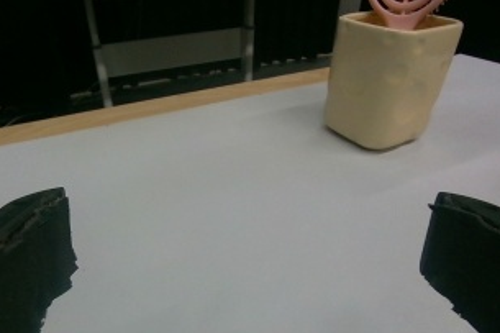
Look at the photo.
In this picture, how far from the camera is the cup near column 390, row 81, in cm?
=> 29.8 cm
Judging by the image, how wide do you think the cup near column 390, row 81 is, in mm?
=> 97 mm
